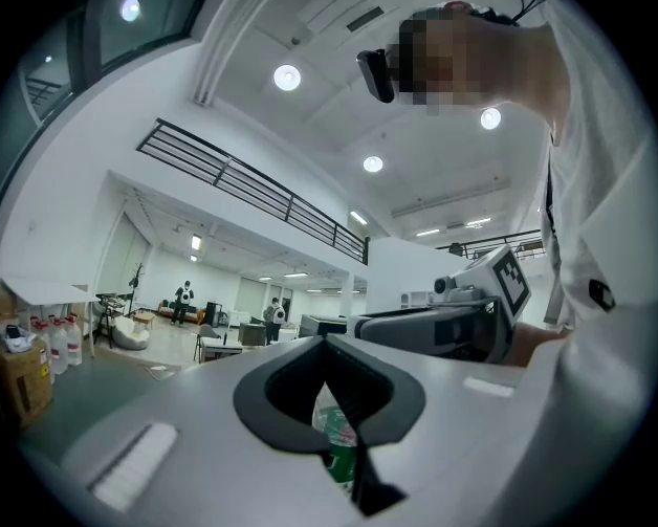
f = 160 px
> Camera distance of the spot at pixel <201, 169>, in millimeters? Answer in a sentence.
The range from the camera to the spot at pixel <201, 169> is 1960 mm.
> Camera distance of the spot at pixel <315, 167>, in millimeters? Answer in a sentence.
The range from the camera to the spot at pixel <315, 167> is 4042 mm.
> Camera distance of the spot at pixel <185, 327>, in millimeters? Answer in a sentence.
The range from the camera to the spot at pixel <185, 327> is 4265 mm.
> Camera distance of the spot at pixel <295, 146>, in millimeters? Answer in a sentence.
The range from the camera to the spot at pixel <295, 146> is 3466 mm.
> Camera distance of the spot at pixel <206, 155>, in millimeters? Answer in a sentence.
The range from the camera to the spot at pixel <206, 155> is 2022 mm.
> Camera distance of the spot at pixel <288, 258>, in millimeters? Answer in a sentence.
The range from the camera to the spot at pixel <288, 258> is 4182 mm.
